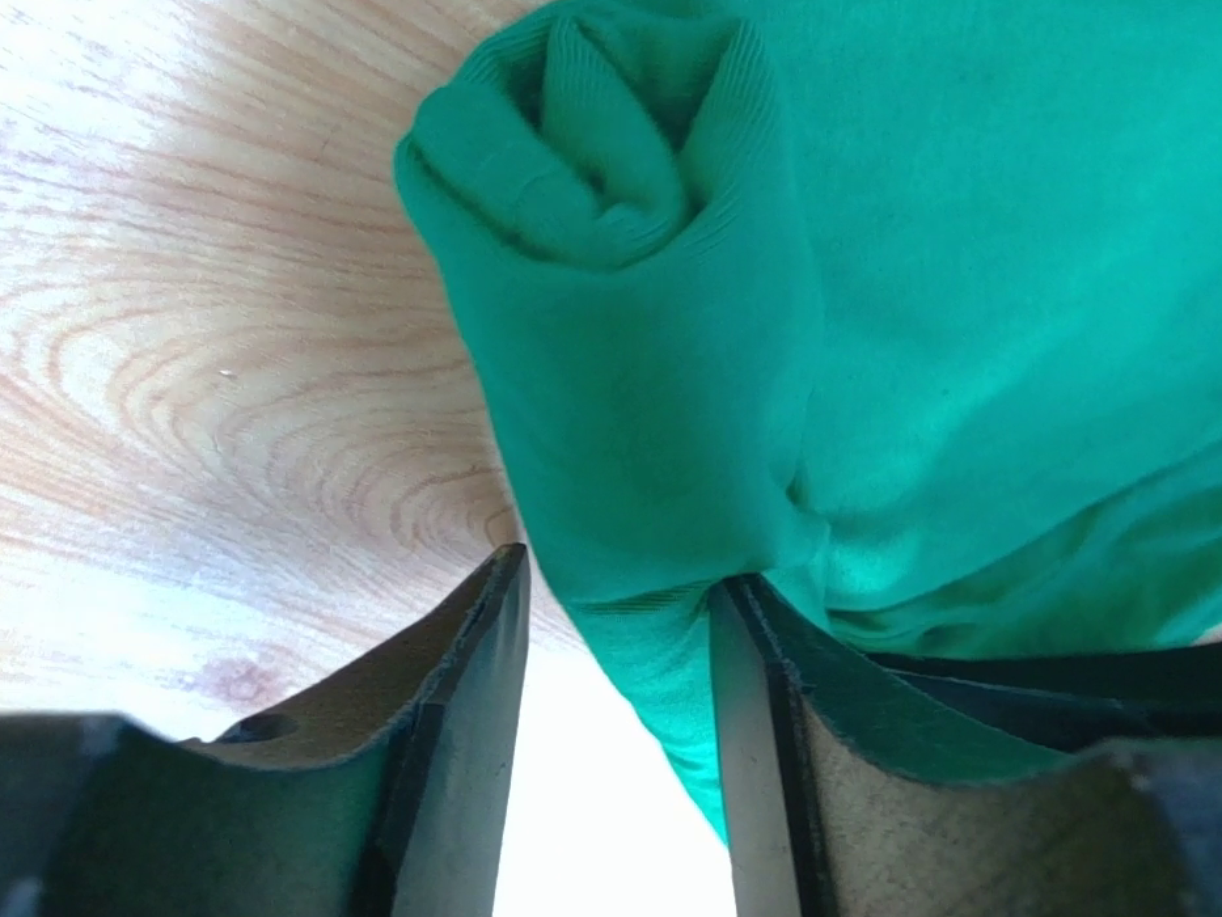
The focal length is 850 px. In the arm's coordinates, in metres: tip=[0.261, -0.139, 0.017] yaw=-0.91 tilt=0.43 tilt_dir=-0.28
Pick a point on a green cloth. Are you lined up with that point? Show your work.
Green cloth: pixel (944, 266)
Spot straight below the gripper: (618, 571)
Gap right in the picture ≈ 0.061 m
Gap up in the picture ≈ 0.045 m
Picture right, in the arm's axes = (cos(yaw), sin(yaw)) = (cos(-0.91), sin(-0.91)) = (0.614, -0.790)
Picture up, in the arm's axes = (-sin(yaw), cos(yaw)) = (0.790, 0.614)
Move = gap right * picture right + gap up * picture up = 0.061 * (0.614, -0.790) + 0.045 * (0.790, 0.614) = (0.073, -0.021) m
New position = tip + move = (0.261, -0.139) + (0.073, -0.021) = (0.334, -0.160) m
Distance to move = sqrt(0.073^2 + (-0.021)^2) = 0.076 m
Lined up (within 0.02 m)? 0.076 >= 0.02, so no
